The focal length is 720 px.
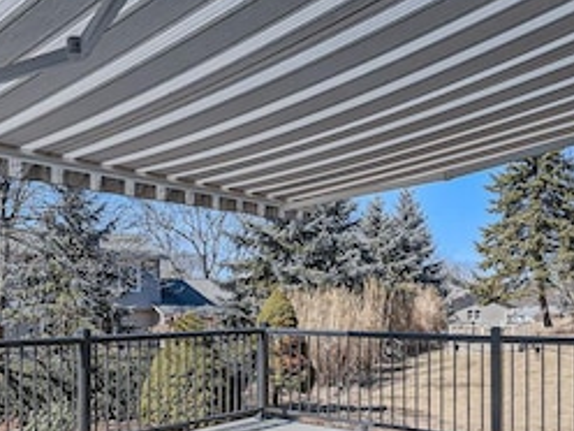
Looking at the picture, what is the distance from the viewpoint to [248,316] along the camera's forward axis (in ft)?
50.4

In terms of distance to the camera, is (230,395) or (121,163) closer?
(121,163)

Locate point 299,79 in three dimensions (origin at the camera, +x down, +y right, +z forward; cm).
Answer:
(-65, 5, 371)

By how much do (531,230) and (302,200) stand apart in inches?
715

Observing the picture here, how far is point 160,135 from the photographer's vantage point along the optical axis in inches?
177

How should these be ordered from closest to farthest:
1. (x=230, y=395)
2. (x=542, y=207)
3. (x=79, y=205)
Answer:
1. (x=230, y=395)
2. (x=79, y=205)
3. (x=542, y=207)

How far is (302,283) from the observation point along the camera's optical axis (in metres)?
16.1

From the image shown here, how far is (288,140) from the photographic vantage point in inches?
187

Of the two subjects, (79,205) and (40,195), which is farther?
(79,205)

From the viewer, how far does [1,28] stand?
2.92 metres

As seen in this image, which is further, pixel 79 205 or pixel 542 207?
pixel 542 207

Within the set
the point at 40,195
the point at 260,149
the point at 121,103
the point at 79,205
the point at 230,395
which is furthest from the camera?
the point at 79,205

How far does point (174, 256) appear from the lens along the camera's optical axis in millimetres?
27751

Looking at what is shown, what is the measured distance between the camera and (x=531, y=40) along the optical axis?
11.0ft

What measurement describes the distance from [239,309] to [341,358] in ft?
16.6

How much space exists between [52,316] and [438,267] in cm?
1194

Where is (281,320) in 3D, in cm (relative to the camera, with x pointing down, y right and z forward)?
(169, -12, 1138)

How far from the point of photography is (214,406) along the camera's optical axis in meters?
7.07

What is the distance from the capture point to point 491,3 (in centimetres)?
300

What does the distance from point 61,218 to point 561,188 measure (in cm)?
1597

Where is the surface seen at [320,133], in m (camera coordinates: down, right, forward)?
(-0.49, 0.19, 4.66)

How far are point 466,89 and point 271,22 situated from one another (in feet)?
4.33

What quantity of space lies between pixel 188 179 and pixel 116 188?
60 cm
